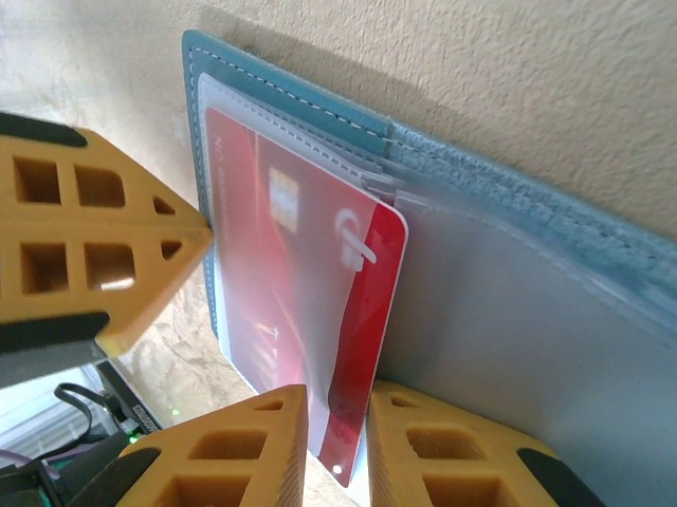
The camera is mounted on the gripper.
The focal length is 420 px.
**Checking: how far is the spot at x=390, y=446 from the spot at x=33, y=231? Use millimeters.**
78 mm

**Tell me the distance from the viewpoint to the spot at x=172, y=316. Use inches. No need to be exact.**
8 in

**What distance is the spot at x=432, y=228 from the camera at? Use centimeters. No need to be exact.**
7 cm

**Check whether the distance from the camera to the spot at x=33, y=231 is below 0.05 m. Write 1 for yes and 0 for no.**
0

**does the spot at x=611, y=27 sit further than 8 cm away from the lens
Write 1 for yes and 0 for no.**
0

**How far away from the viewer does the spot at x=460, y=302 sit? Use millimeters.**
69 mm

